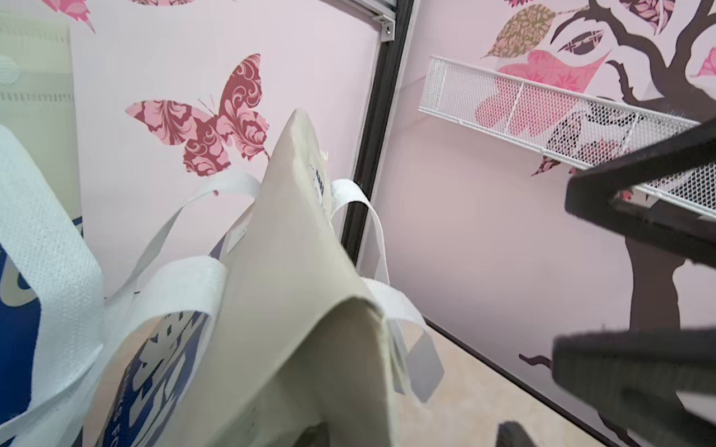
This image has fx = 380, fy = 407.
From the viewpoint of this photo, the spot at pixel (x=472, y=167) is 58.8 cm away.
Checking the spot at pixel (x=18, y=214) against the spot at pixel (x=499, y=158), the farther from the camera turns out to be the spot at pixel (x=499, y=158).
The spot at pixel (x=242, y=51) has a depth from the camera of 52.7 cm.
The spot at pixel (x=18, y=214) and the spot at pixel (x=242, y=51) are 42.9 cm apart.
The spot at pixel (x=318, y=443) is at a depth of 8.6 cm.
